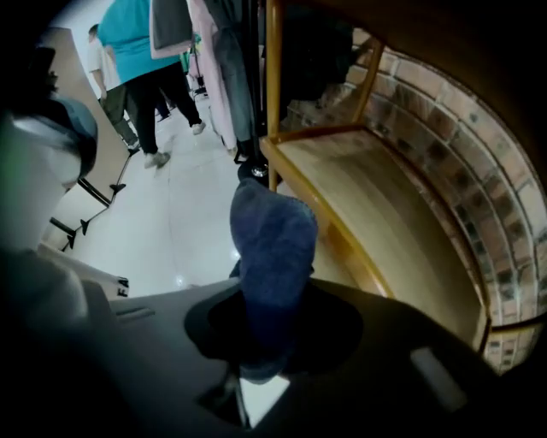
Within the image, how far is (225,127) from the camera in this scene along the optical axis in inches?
18.16

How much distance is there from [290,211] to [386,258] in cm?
11.1

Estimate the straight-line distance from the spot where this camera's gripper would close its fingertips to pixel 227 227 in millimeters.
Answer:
591

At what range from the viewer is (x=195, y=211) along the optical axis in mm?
681

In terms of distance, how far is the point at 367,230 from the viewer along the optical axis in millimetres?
119

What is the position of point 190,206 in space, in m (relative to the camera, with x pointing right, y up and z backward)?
(-0.510, 0.047, -0.693)

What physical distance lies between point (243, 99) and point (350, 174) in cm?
46.4

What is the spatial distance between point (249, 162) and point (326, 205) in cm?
74.3

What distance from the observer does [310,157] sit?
0.580 feet

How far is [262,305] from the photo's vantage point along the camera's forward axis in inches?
2.60

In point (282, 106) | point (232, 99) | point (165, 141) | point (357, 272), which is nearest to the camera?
point (357, 272)

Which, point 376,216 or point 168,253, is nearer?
point 376,216

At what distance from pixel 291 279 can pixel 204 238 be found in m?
0.672

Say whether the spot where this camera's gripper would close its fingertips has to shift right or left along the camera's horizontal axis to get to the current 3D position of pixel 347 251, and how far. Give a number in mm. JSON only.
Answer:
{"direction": "right", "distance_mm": 70}

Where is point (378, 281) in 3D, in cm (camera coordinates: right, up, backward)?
(8.2, -5.3, -8.0)

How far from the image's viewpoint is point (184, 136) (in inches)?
41.00

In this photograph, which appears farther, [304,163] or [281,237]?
[304,163]

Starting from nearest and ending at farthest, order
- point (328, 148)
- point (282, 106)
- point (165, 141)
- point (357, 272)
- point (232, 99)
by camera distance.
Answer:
point (357, 272) < point (328, 148) < point (282, 106) < point (232, 99) < point (165, 141)

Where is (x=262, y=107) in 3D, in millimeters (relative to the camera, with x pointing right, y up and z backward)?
(-47, 411, -411)

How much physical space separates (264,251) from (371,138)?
0.341 meters

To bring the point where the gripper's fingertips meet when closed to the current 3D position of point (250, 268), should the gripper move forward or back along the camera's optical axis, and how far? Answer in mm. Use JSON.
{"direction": "back", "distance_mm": 29}

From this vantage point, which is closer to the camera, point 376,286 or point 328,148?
point 376,286

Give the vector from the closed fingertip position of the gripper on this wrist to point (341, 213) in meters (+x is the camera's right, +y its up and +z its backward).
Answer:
(0.077, 0.054, -0.020)

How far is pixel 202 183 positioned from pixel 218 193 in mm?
154

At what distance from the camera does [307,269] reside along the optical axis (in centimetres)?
7.7

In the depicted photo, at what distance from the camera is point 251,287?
0.072 meters

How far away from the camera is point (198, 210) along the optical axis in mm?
684
